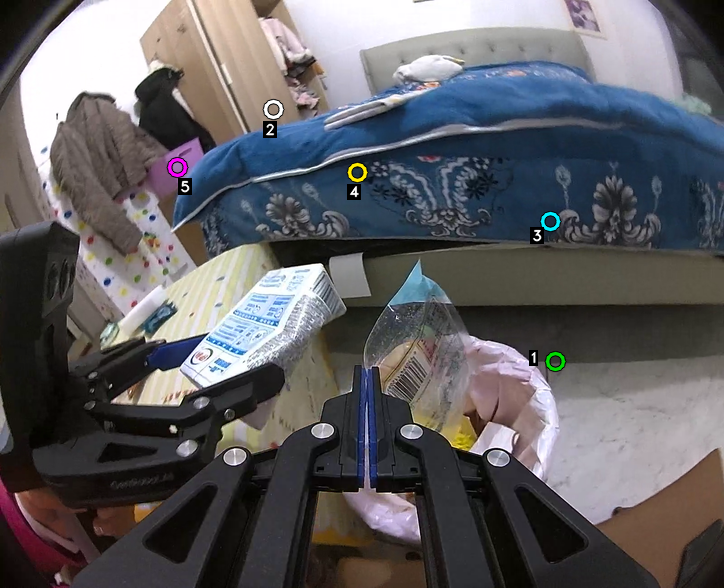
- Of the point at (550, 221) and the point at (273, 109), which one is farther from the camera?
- the point at (273, 109)
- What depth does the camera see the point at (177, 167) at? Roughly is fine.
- approximately 1.14 meters
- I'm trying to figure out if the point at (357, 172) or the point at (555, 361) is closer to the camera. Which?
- the point at (357, 172)
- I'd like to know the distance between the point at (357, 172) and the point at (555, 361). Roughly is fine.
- approximately 0.60 meters
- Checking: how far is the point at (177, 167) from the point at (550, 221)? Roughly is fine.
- approximately 1.68 meters
